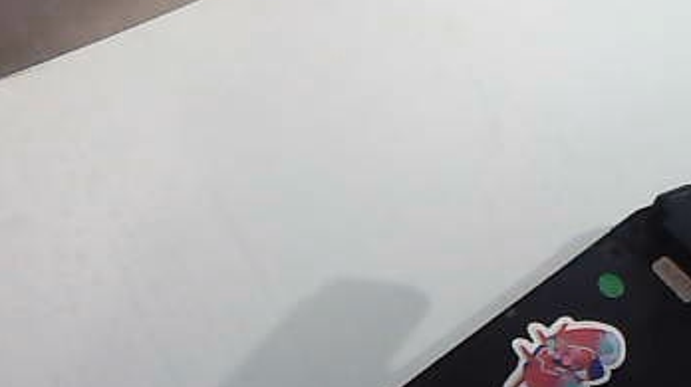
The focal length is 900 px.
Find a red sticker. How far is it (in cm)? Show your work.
Pixel: (570, 354)
Edges: (518, 356), (611, 375)
Apparent span = √((611 - 518)² + (375 - 356)²) = 95 px
Real span ≈ 3.5 cm
Depth = focal length × real span / apparent span = 900 × 3.5 / 95 = 33.2 cm
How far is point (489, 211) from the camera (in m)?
0.393
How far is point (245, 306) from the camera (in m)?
0.347
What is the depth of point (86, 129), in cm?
37.3
